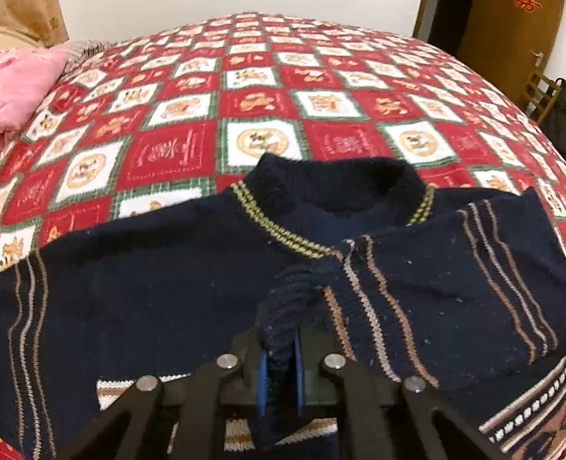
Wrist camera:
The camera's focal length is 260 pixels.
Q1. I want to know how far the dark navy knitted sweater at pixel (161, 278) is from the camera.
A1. Approximately 15.0 cm.

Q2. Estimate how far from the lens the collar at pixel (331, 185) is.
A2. I'd estimate 20.2 cm.

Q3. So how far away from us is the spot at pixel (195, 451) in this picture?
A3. Its depth is about 4.0 cm.

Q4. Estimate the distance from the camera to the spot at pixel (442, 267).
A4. The camera is 16.6 cm from the spot at pixel (442, 267).

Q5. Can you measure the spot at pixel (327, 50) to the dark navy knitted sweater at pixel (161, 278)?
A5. Around 59.5 cm.

